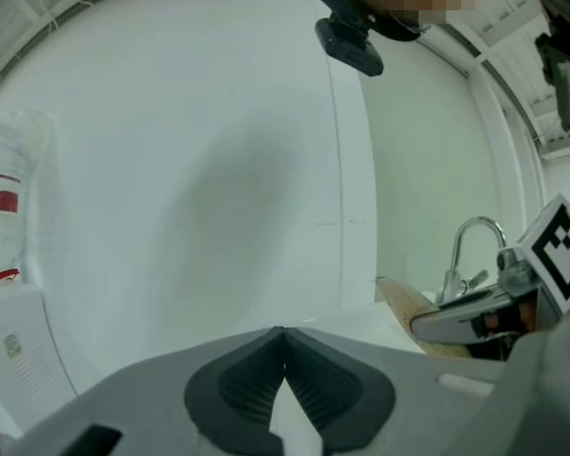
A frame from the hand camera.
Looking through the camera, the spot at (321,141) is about 37.6 cm away.
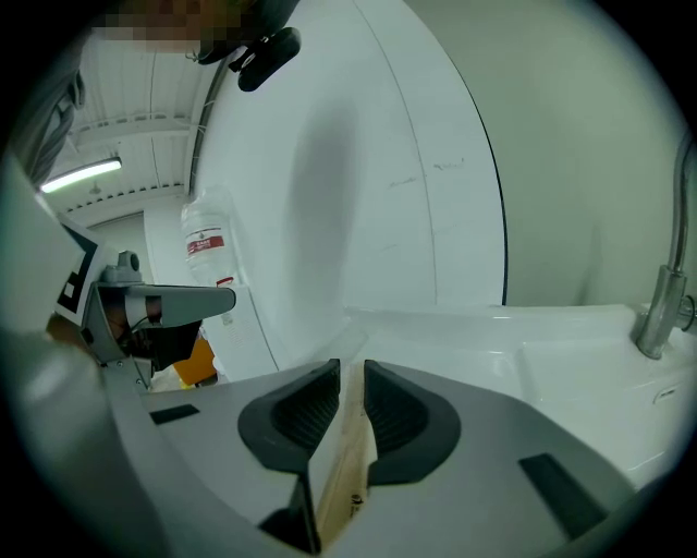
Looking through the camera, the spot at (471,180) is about 16.0 cm away.
